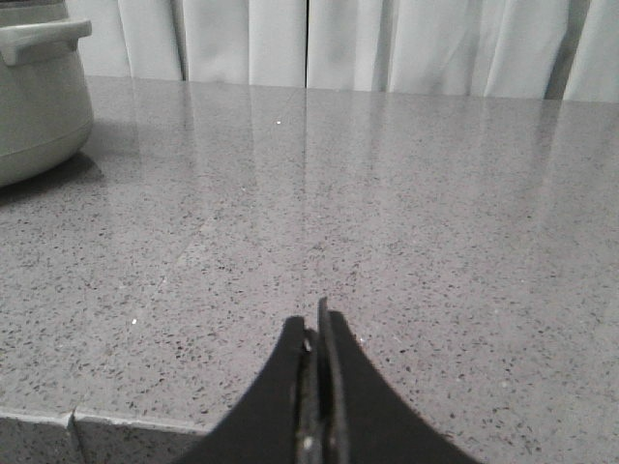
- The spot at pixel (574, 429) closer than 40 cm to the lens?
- Yep
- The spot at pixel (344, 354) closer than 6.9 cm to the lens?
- Nope
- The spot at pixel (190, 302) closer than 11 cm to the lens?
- Nope
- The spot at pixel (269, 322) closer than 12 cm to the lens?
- Nope
